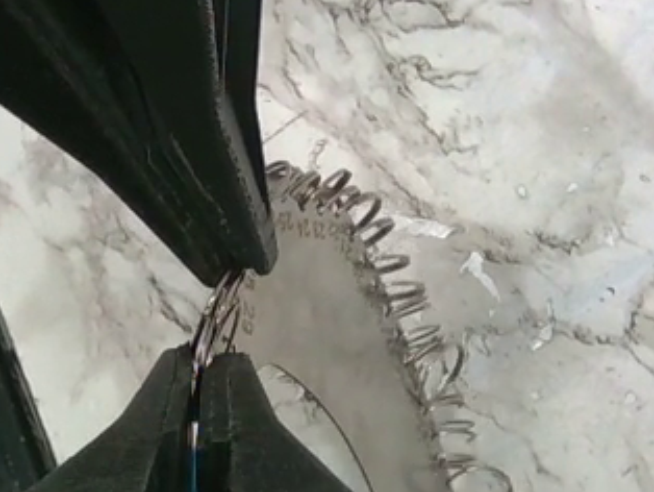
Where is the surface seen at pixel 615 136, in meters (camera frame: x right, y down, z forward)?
(0.102, -0.039, 0.305)

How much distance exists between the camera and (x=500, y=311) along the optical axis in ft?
0.96

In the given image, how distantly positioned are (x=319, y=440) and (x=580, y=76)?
0.17 meters

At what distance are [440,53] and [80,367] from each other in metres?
0.19

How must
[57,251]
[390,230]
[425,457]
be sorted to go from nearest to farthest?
[425,457] → [390,230] → [57,251]

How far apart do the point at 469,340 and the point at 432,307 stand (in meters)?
0.02

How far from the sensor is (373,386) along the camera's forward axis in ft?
0.96

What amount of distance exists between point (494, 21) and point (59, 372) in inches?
8.72

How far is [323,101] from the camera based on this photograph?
13.21 inches

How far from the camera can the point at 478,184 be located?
0.31 m

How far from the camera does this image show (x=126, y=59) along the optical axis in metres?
0.11

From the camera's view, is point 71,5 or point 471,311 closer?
point 71,5

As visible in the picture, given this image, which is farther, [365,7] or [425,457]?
[365,7]

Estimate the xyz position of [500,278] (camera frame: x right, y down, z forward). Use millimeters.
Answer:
(61, 12, 297)

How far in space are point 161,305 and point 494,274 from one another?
127mm

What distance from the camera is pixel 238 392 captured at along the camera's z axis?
4.57 inches

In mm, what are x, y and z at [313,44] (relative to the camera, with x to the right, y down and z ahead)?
(-6, -84, 346)

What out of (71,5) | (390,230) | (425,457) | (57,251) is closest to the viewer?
(71,5)

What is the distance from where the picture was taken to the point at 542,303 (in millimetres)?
291

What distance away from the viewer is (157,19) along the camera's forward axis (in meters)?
0.10

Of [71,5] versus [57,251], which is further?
[57,251]

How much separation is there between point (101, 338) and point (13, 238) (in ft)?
0.22

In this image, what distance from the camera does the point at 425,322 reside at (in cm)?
29.7
